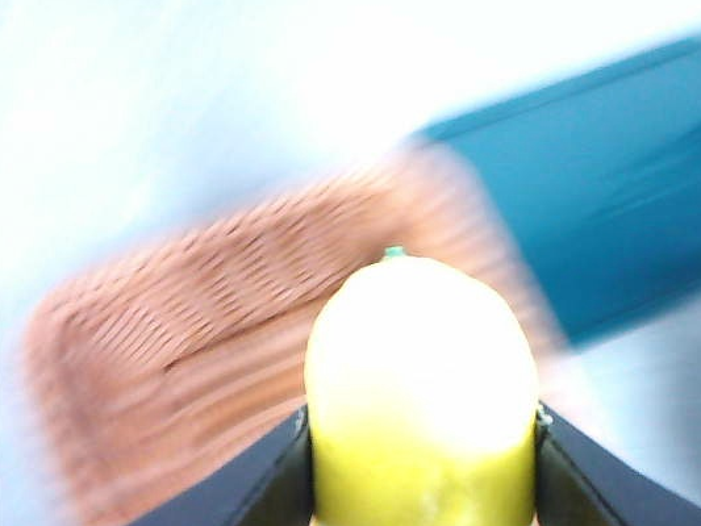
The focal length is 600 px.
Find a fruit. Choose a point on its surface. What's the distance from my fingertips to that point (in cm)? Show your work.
Where the fingertips would meet: pixel (422, 421), depth ≈ 13.3 cm
Fruit: pixel (422, 382), depth ≈ 10.3 cm
Ahead = object depth - fingertip depth = 10.3 - 13.3 = -3.0 cm
Right of the fingertips ≈ 0.0 cm
Down from the fingertips ≈ -1.3 cm
Distance = √(ahead² + right² + down²) = √((-3.0)² + 0.0² + (-1.3)²) = 3.3 cm
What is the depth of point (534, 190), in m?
0.352
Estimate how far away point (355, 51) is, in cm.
37.1
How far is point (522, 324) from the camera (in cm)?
33.0
